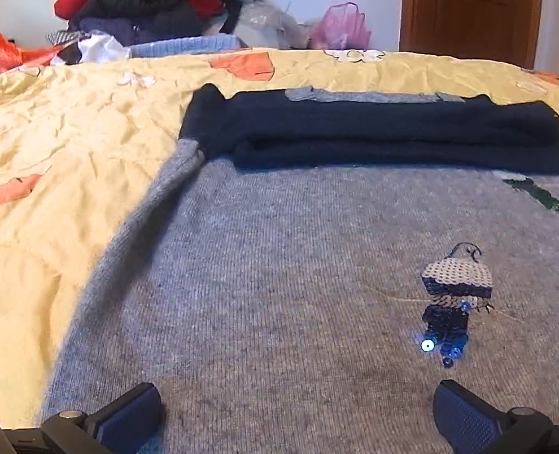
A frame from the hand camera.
**Question:** What's the z-distance of the spot at (524, 63) from the camera? In metres, please.
**Answer:** 2.209 metres

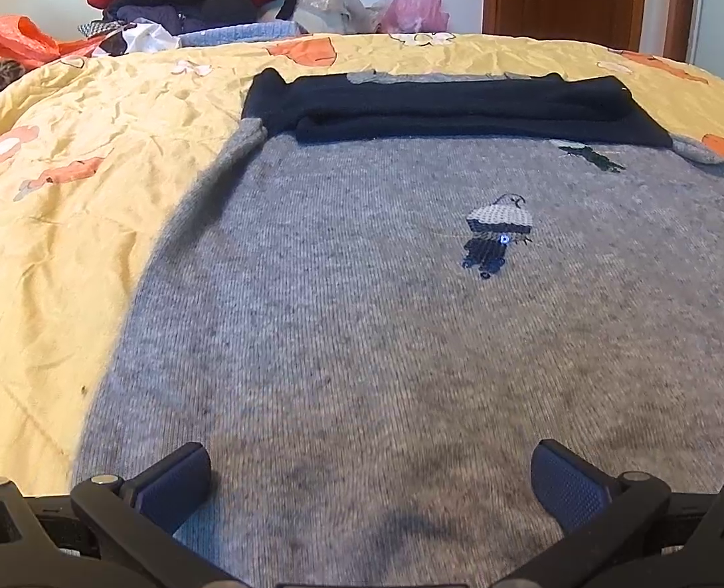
**Question:** What's the z-distance of the spot at (707, 242) from the camera? In metres, please.
**Answer:** 0.238 metres

